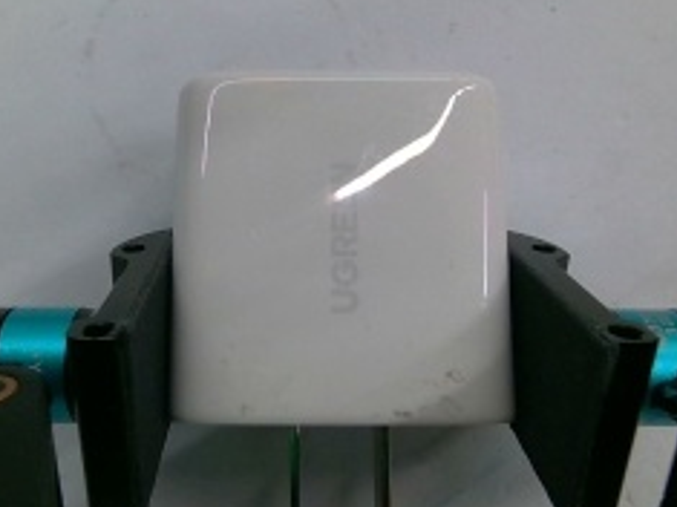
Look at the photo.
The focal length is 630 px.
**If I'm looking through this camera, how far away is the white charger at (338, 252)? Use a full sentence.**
The photo places the white charger at (338, 252) at a depth of 7.4cm.

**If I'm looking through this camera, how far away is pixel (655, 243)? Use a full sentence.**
The photo places pixel (655, 243) at a depth of 11.6cm.

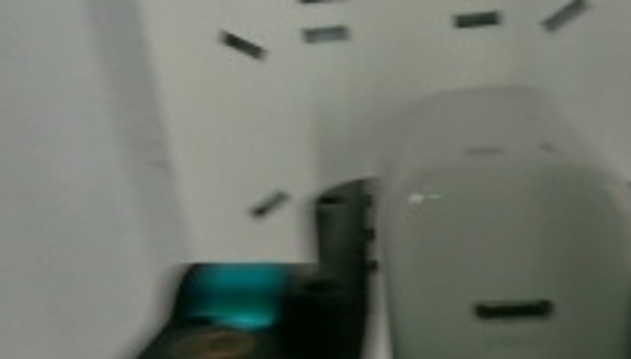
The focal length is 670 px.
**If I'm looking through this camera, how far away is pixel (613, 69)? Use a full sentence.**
The photo places pixel (613, 69) at a depth of 10.6cm.

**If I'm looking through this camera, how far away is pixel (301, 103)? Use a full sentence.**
The photo places pixel (301, 103) at a depth of 11.8cm.

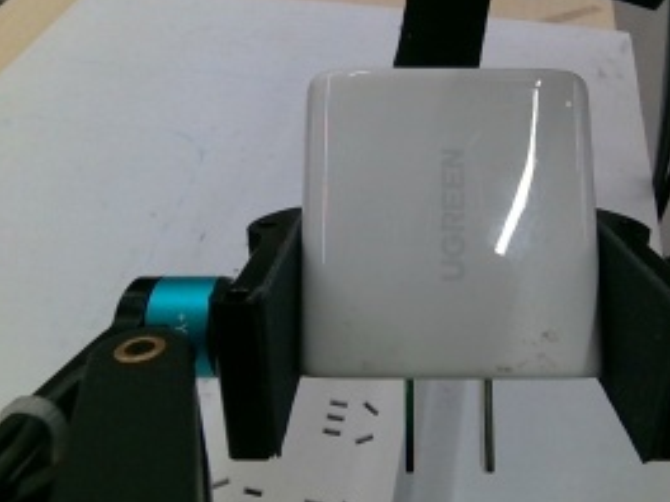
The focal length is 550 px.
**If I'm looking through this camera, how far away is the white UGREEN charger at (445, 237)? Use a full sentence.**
The photo places the white UGREEN charger at (445, 237) at a depth of 9.0cm.

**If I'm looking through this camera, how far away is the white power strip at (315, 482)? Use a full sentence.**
The photo places the white power strip at (315, 482) at a depth of 22.5cm.

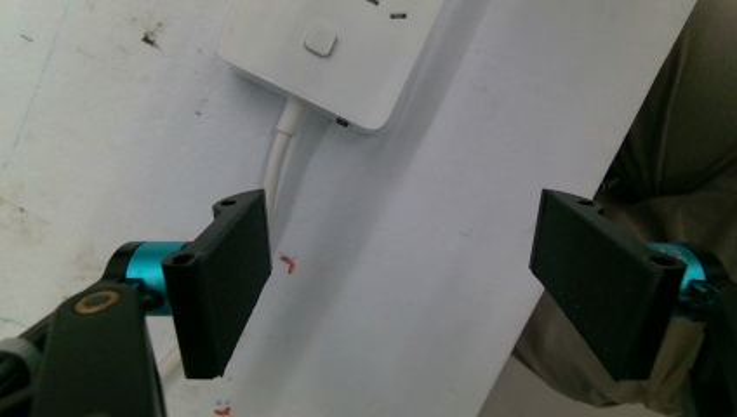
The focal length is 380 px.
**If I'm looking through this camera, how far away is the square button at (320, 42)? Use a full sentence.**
The photo places the square button at (320, 42) at a depth of 16.9cm.

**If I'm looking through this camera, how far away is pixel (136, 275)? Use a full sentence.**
The photo places pixel (136, 275) at a depth of 7.7cm.

